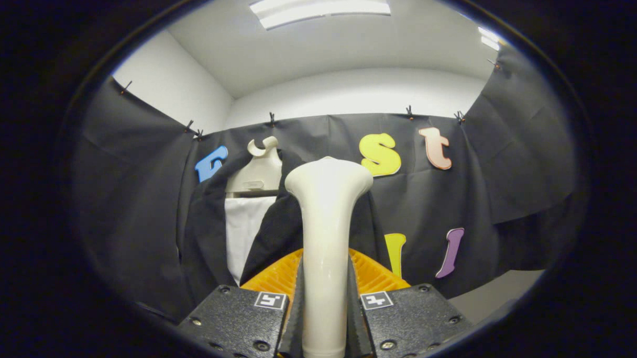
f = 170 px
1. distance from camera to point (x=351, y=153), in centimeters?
About 78.3 cm.
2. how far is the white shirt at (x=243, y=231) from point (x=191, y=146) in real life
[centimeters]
Straight line: 105.5 cm.
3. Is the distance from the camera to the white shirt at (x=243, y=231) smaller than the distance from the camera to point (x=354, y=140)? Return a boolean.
True
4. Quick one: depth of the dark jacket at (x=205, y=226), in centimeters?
Roughly 24.5 cm.
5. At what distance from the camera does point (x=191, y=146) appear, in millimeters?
Depth: 891 mm.
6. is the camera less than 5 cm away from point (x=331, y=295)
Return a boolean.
False
